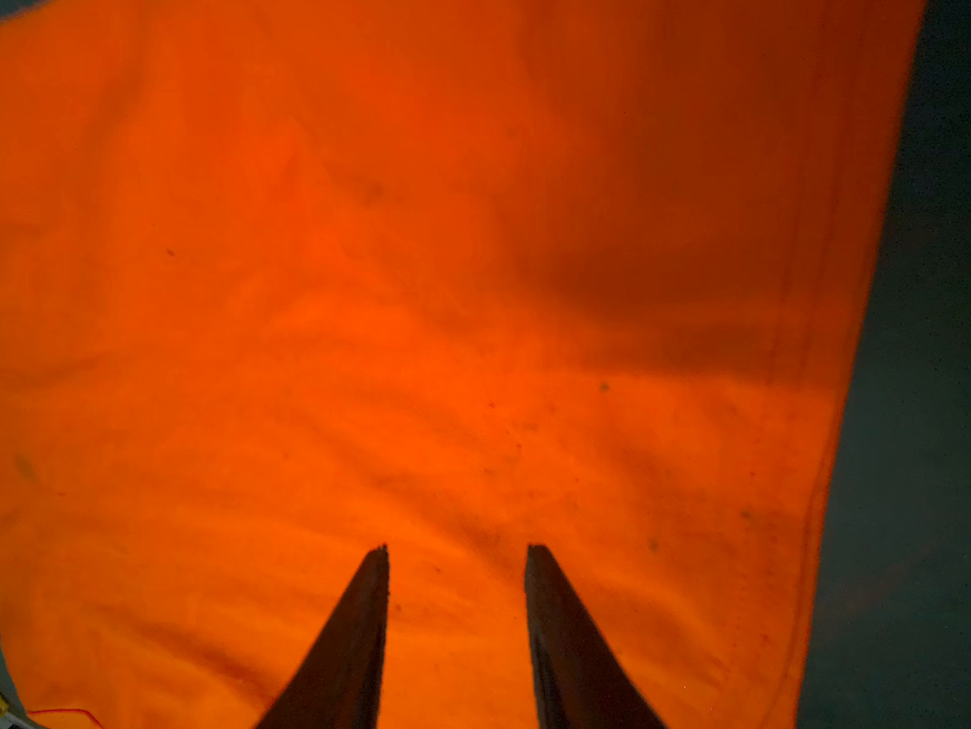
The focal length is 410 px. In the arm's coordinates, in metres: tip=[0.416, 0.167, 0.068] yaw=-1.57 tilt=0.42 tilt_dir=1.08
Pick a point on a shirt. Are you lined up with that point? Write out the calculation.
Shirt: pixel (370, 284)
Where the gripper would land: (498, 459)
Gap right in the picture ≈ -0.046 m
Gap up in the picture ≈ 0.054 m
Picture right, in the arm's axes = (cos(yaw), sin(yaw)) = (cos(-1.57), sin(-1.57)) = (0.001, -1.000)
Picture up, in the arm's axes = (-sin(yaw), cos(yaw)) = (1.000, 0.001)
Move = gap right × picture right + gap up × picture up = -0.046 × (0.001, -1.000) + 0.054 × (1.000, 0.001) = (0.054, 0.046) m
Target = tip + move = (0.416, 0.167) + (0.054, 0.046) = (0.470, 0.213) m
Length of the move = √(0.054² + 0.046²) = 0.071 m
Lined up (within 0.02 m)? 0.071 ≥ 0.02, so no
